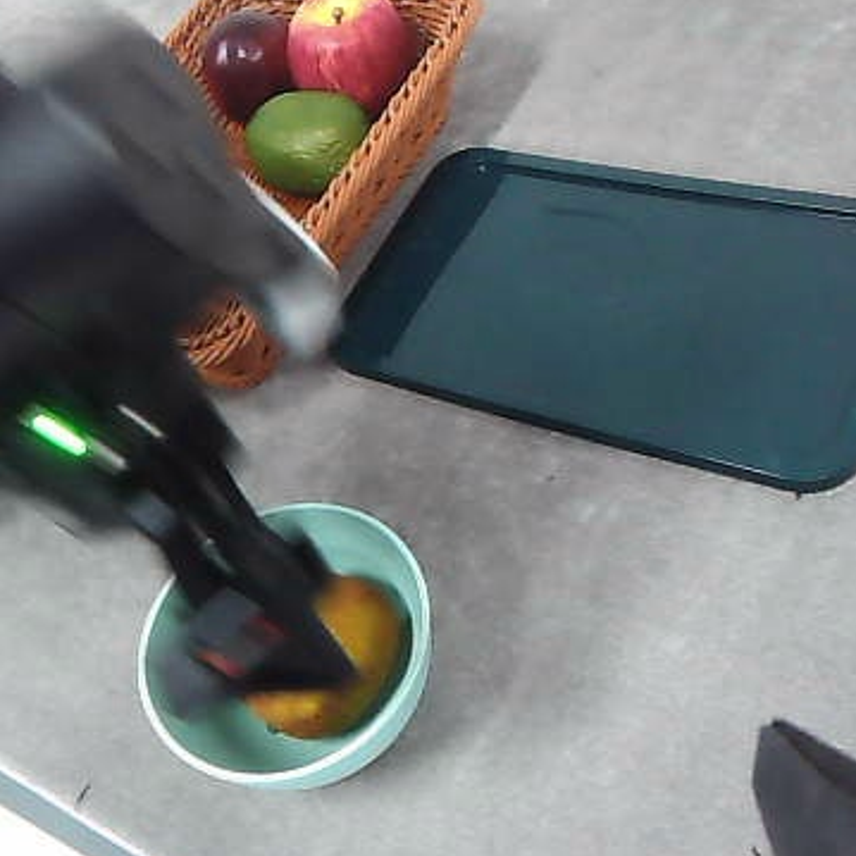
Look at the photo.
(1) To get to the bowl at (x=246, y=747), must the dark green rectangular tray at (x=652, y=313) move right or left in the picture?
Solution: left
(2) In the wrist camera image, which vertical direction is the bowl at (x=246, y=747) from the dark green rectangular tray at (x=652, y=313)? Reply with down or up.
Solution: down
